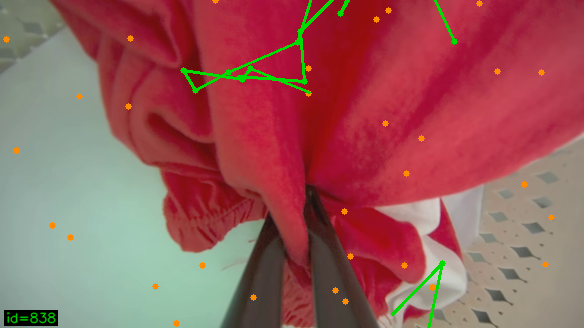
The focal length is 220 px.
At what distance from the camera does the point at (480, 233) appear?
The scene depth at the point at (480, 233) is 28.0 cm.
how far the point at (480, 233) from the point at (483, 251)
The segment joining the point at (480, 233) and the point at (483, 251) has a length of 2.4 cm.
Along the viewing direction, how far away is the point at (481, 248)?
The point at (481, 248) has a depth from the camera of 27.0 cm.
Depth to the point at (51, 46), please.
Along the camera's viewing axis, the point at (51, 46) is 7.0 cm out.
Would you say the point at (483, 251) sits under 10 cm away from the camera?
no
